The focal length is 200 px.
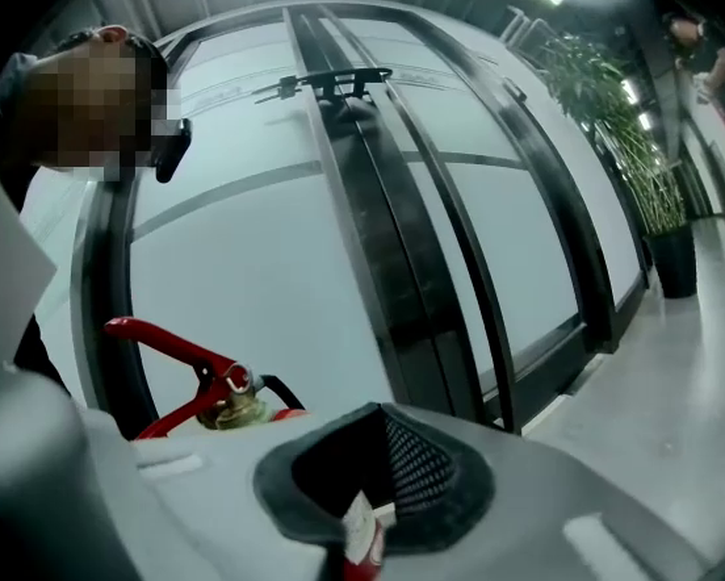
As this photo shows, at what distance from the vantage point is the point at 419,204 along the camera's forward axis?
0.473 m

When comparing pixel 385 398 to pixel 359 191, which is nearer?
pixel 385 398

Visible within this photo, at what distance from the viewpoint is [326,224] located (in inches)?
17.49

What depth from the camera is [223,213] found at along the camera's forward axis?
419 mm

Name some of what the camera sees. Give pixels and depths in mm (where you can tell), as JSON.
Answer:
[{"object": "red lever", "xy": [170, 347]}, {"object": "brass valve", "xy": [229, 412], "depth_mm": 118}]

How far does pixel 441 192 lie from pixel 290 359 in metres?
0.493

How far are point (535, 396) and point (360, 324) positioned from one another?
583mm

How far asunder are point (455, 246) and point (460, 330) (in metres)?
0.212

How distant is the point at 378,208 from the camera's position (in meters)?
0.457

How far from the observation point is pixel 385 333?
32.5 cm

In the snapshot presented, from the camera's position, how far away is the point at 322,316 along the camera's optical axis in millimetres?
407

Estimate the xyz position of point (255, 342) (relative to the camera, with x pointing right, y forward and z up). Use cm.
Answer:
(-22.3, 38.0, -10.4)

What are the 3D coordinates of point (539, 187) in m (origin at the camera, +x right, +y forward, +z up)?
(0.717, 0.597, 0.449)

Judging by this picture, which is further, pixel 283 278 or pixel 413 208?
pixel 413 208

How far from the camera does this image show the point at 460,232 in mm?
395

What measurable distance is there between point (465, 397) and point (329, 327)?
36.6cm

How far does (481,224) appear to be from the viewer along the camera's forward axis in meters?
0.507

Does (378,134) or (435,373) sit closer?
(435,373)
